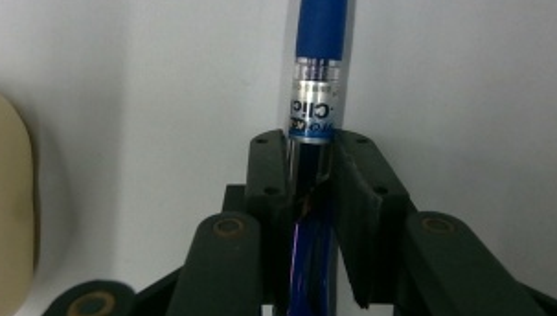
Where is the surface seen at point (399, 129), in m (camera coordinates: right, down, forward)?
(0.031, -0.007, 0.103)

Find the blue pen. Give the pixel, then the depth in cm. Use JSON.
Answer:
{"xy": [318, 70], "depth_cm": 8.5}

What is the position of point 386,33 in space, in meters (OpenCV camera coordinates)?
(0.027, -0.031, 0.099)

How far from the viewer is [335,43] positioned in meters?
0.087

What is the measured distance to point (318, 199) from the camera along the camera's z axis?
0.092 metres

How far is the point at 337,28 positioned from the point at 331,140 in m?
0.025

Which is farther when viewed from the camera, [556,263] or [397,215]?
[556,263]

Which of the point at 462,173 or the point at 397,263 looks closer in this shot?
the point at 397,263

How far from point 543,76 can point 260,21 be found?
0.071 meters

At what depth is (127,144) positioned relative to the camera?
0.412ft

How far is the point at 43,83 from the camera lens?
0.130m

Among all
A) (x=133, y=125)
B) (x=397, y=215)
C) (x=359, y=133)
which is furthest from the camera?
(x=133, y=125)

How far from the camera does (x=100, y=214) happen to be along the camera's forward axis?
0.134m

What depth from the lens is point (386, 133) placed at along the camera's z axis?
104 mm

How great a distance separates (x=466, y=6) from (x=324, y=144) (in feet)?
0.157

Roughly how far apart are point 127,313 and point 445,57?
0.285 feet

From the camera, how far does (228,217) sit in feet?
0.232

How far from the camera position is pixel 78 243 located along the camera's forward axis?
139 mm
